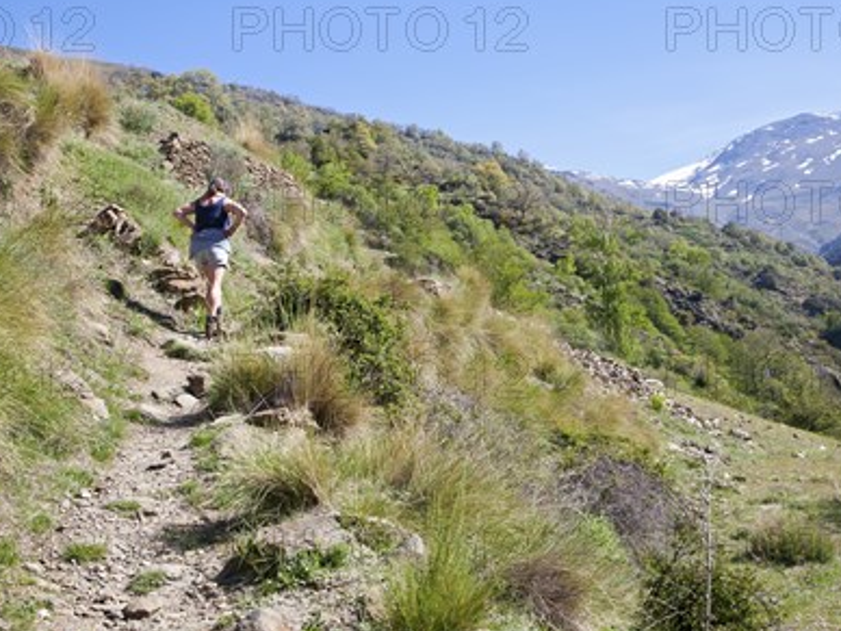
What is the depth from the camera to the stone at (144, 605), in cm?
370.7
